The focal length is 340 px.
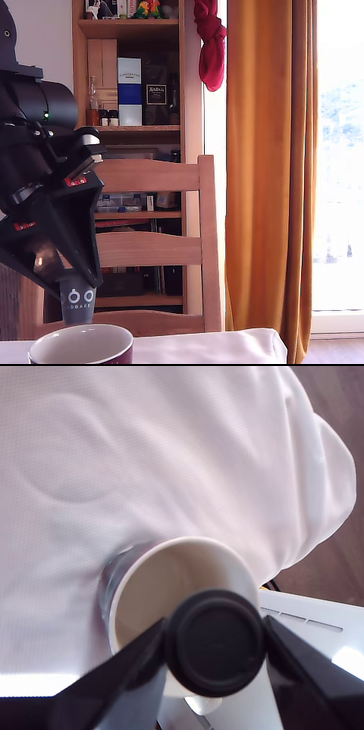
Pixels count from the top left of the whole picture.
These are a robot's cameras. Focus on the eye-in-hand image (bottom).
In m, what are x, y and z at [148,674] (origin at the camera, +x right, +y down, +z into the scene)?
(-0.010, 0.038, 0.103)

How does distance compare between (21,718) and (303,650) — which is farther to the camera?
(303,650)

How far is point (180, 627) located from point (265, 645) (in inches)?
1.20

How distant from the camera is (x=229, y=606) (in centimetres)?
11.1

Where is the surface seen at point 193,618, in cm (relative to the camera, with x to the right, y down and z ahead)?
(0.4, 2.3, 11.0)

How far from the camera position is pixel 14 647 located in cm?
22.0

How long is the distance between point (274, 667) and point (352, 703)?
0.047 meters

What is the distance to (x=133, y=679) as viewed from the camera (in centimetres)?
9.1

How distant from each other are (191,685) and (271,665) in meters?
0.028

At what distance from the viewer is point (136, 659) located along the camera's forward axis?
3.84 inches

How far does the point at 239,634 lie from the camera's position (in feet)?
0.364

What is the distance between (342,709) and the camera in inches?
2.62

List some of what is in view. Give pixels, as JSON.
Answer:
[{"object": "white cloth", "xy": [107, 465]}]

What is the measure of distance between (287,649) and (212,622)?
2.5cm

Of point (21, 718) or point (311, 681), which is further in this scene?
point (311, 681)

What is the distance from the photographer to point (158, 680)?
0.372ft

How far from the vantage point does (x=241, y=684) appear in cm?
10.8
